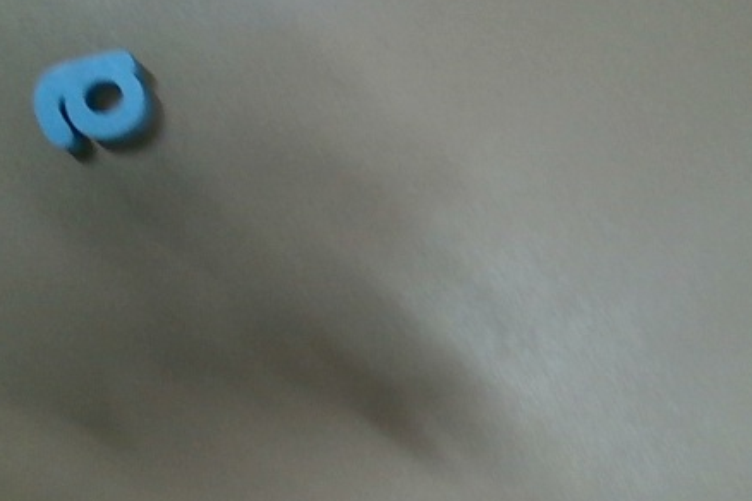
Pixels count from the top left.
Let's figure out how wide the small blue letter is. -> around 3.4 cm
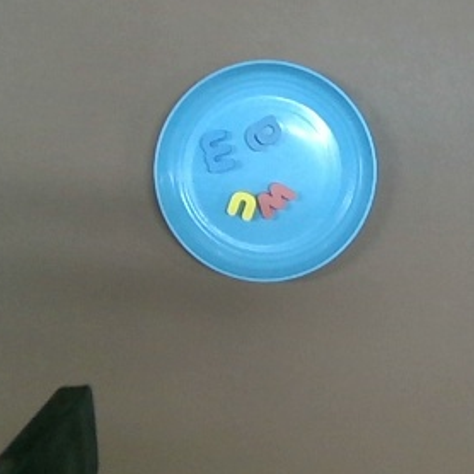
Let's figure out how wide the blue plate is. -> around 19.7 cm
